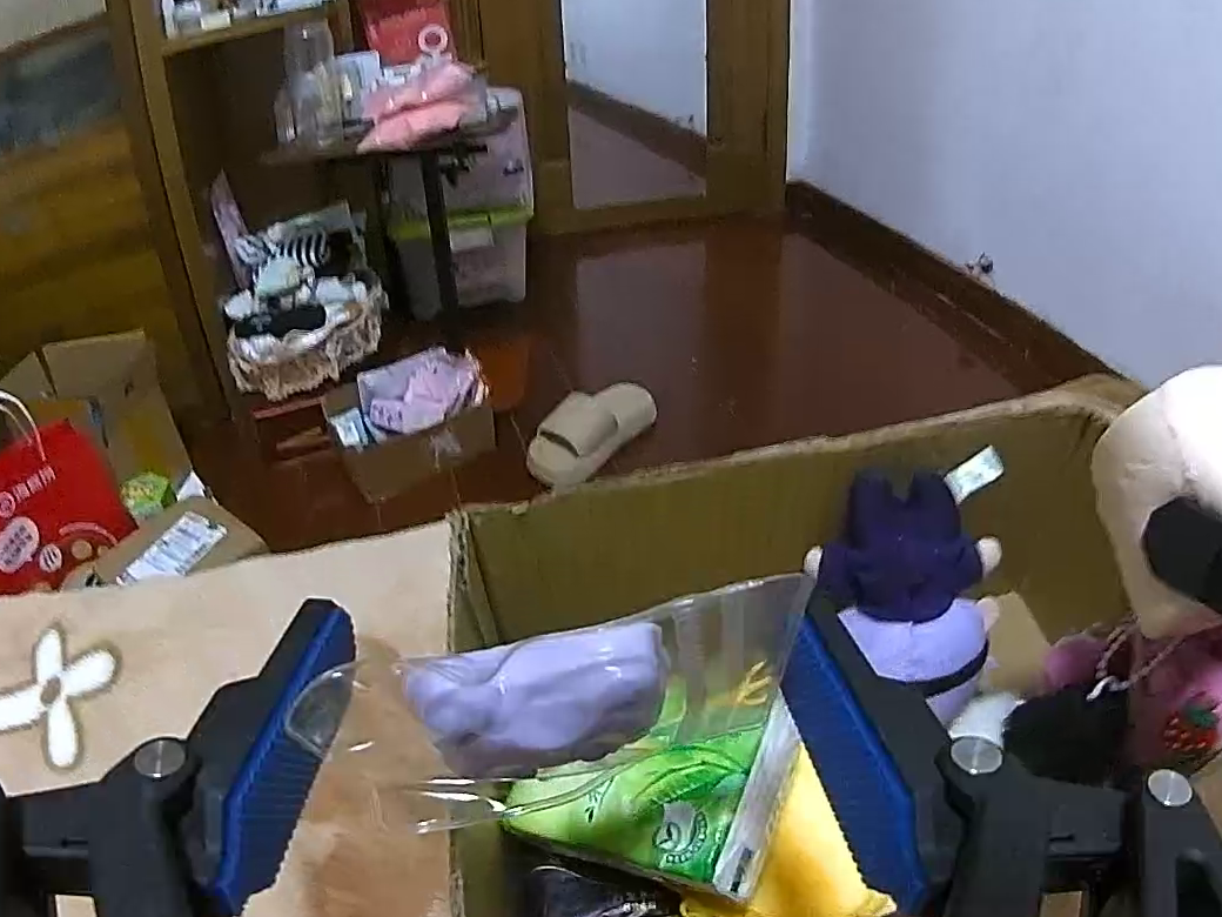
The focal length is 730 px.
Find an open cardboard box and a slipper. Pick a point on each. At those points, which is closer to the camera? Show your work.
Open cardboard box: pixel (672, 514), depth ≈ 22.9 cm
Slipper: pixel (590, 432), depth ≈ 106.3 cm
Depths: 22.9 < 106.3
Closer: open cardboard box
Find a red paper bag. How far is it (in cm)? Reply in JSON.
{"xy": [32, 508], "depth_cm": 70.6}
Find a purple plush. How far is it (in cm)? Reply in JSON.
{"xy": [907, 596], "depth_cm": 21.3}
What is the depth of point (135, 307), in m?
1.124
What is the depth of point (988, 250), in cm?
135.9
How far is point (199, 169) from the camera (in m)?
1.065
